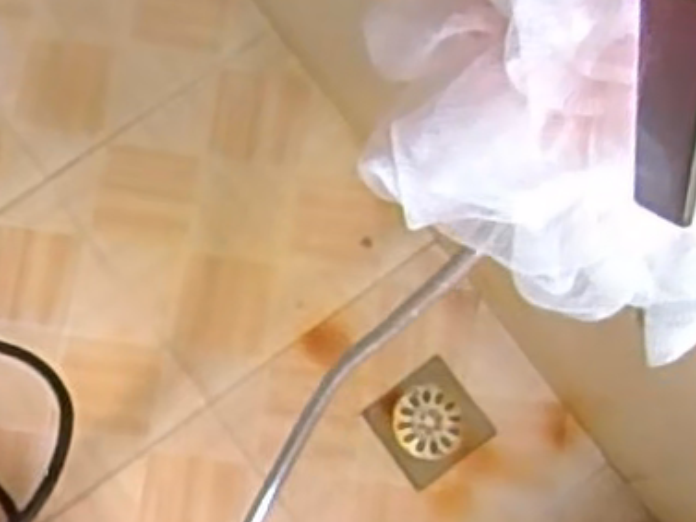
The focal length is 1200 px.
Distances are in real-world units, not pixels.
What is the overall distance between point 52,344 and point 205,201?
21.6 centimetres

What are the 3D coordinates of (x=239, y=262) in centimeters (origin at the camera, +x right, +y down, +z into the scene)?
(-11.5, 0.2, 127.5)

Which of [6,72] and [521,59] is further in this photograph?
[6,72]

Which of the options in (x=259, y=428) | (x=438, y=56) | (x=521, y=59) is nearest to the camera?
(x=521, y=59)

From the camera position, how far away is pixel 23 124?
4.189 feet

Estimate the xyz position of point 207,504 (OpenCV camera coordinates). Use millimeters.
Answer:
(-139, 242, 1197)

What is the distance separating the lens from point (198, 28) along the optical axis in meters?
1.32

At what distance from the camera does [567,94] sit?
381 mm

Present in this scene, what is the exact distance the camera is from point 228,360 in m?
1.24

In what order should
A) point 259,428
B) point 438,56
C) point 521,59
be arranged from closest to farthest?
point 521,59 → point 438,56 → point 259,428

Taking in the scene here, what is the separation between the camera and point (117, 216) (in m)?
1.27

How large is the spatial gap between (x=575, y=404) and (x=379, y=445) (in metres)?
0.21

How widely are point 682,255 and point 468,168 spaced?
8.8 cm

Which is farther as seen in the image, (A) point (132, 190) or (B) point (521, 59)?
(A) point (132, 190)

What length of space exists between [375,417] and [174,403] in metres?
0.20

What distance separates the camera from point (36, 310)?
1250 millimetres

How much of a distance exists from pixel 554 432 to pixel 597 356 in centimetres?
9.5

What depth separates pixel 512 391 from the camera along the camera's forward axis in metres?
1.25

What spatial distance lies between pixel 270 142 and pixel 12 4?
0.32 metres

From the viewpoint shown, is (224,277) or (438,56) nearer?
(438,56)

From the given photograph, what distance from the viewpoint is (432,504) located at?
121.7 cm

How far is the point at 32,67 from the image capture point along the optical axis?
1.30 m

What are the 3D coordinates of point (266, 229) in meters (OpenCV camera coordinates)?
(-0.086, -0.033, 1.277)
